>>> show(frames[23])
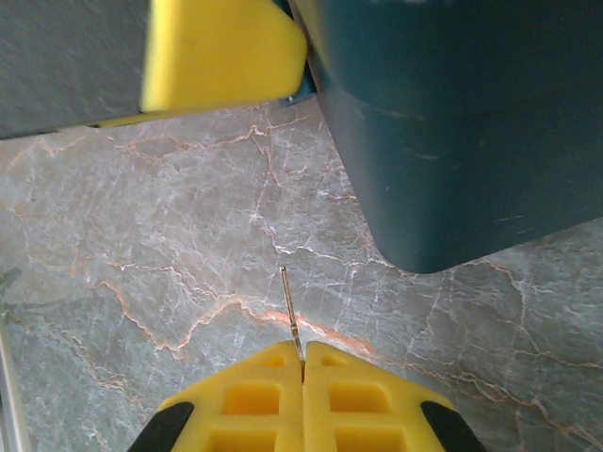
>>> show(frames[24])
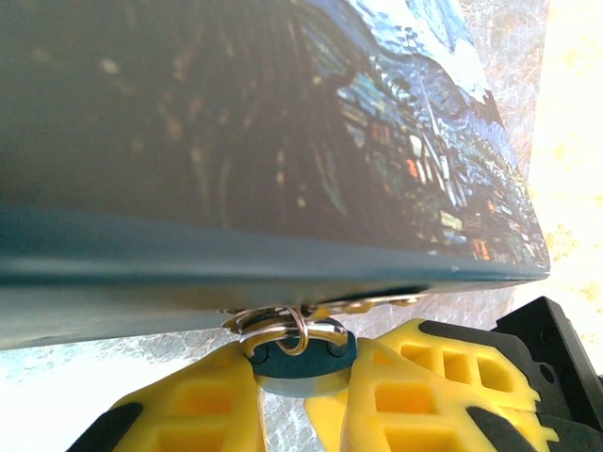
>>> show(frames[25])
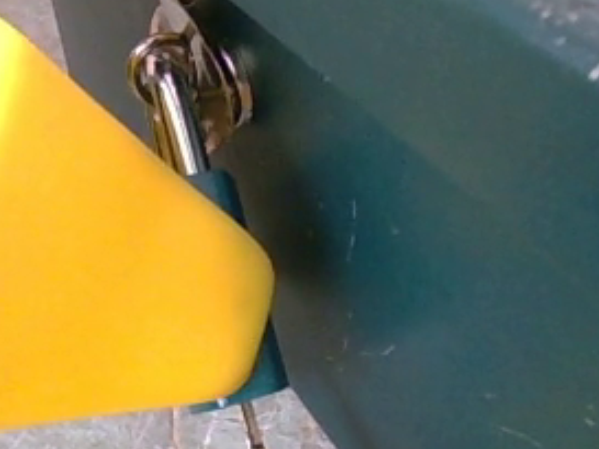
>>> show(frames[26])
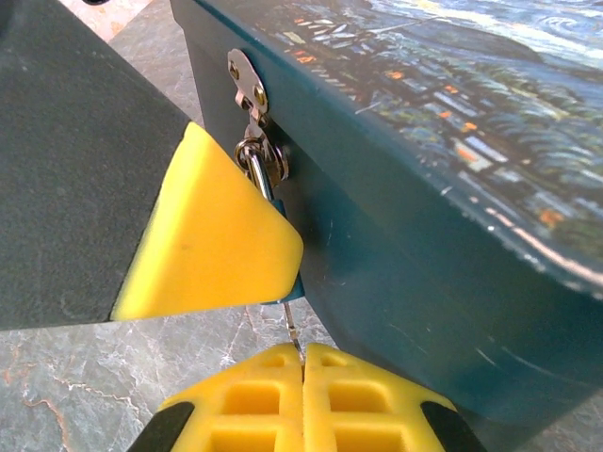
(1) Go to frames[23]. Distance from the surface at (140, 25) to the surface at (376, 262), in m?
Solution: around 0.107 m
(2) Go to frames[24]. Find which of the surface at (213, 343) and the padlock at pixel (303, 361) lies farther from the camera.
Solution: the surface at (213, 343)
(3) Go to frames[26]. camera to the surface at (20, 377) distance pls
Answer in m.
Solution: around 0.238 m
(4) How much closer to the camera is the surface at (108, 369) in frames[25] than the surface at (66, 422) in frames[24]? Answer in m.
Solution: 0.053 m
